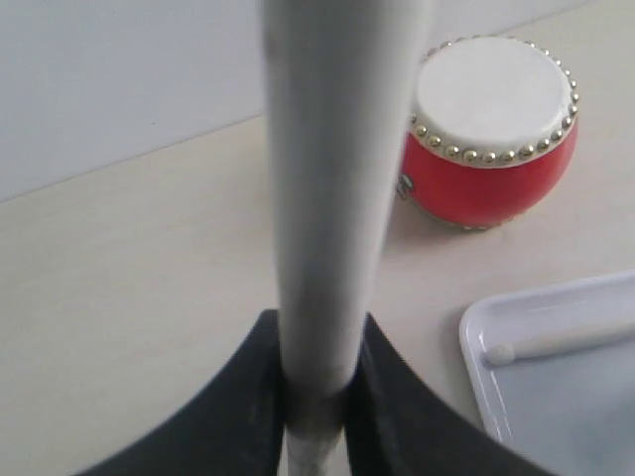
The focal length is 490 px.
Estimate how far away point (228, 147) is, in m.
0.51
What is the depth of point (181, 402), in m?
0.38
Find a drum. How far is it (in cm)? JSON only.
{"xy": [490, 141], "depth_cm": 33.3}
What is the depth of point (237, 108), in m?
0.51
